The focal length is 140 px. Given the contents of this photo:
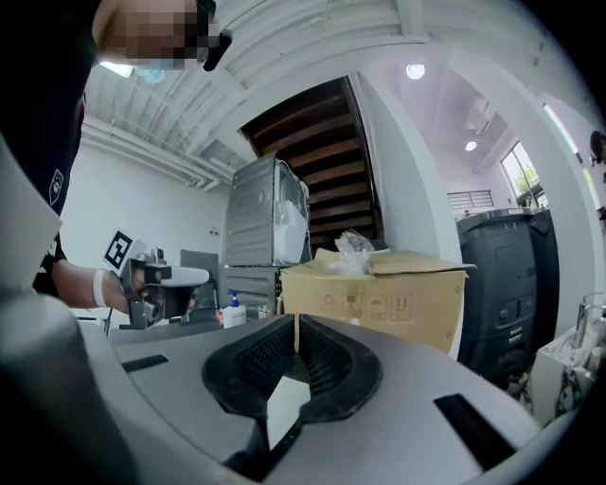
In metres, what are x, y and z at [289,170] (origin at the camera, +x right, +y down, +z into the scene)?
(-0.114, -0.573, 1.088)

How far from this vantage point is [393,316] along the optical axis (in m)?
0.289

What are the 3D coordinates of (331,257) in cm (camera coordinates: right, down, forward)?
(18.0, 9.9, 88.9)

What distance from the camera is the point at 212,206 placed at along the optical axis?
2324mm

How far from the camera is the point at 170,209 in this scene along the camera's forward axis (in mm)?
1678

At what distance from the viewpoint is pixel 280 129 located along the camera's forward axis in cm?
139.0

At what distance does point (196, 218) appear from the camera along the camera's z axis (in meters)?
2.043

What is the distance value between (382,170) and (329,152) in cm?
63.8

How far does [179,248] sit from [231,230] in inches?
58.82

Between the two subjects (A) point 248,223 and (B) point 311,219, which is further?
(B) point 311,219

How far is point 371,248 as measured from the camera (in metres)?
0.507

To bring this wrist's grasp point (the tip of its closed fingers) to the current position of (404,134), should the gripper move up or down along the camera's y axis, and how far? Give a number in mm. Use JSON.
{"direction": "up", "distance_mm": 595}

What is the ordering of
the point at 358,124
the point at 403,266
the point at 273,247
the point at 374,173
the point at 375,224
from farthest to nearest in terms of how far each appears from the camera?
1. the point at 375,224
2. the point at 374,173
3. the point at 358,124
4. the point at 273,247
5. the point at 403,266

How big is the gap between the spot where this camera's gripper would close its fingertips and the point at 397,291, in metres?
0.299

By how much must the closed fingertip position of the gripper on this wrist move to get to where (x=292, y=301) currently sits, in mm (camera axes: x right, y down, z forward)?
(-29, 142, 335)

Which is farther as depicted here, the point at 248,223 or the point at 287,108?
the point at 287,108

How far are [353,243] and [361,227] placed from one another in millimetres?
1817

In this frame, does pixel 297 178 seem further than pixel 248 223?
Yes

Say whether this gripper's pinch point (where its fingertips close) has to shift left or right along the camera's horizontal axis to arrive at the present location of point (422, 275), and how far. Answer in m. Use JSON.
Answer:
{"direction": "right", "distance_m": 0.278}

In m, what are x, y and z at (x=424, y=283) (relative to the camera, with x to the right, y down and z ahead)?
(0.276, 0.096, 0.261)

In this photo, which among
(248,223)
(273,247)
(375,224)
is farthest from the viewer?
(375,224)

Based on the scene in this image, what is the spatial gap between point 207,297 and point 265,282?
68.00 inches

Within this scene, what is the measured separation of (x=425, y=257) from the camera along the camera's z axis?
0.429 m

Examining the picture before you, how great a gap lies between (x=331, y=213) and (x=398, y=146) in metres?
1.438

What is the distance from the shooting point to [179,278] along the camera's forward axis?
0.581 feet

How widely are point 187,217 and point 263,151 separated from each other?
1576 mm

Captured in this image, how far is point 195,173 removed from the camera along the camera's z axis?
180.4 cm
